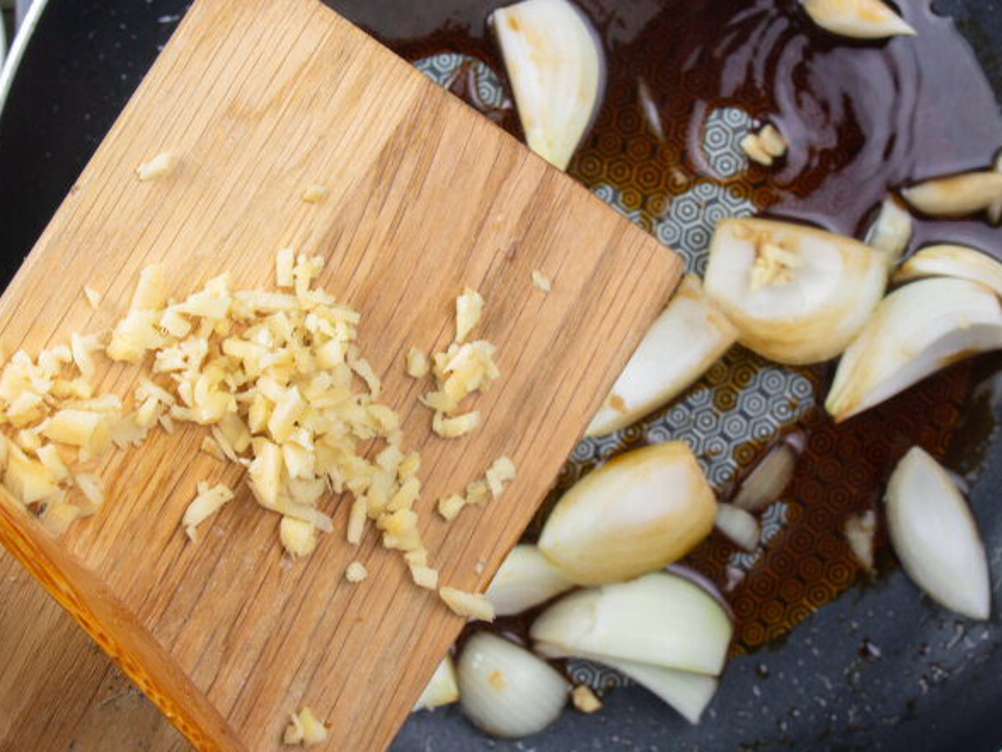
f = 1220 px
The sliced white onion @ (x=638, y=624) — real length (cm)? Just the number. 5.2
